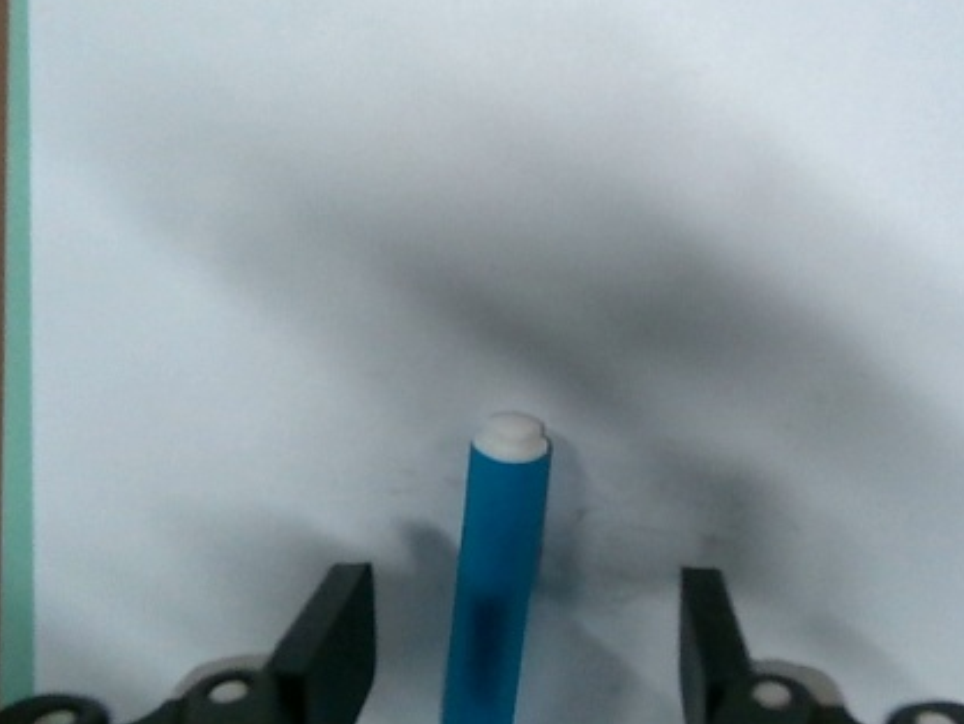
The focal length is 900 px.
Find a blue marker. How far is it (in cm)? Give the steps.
Position in the image: (487, 635)
Edge pixels: (452, 629), (525, 637)
Size in the image = sqrt((525 - 452)^2 + (637 - 629)^2) = 73 px
True size: about 1.5 cm
Distance from the camera = focal length * true size / size in the image = 900 * 1.5 / 73 = 18.5 cm
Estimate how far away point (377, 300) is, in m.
0.185
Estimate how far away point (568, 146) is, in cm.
17.8
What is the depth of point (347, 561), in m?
0.194
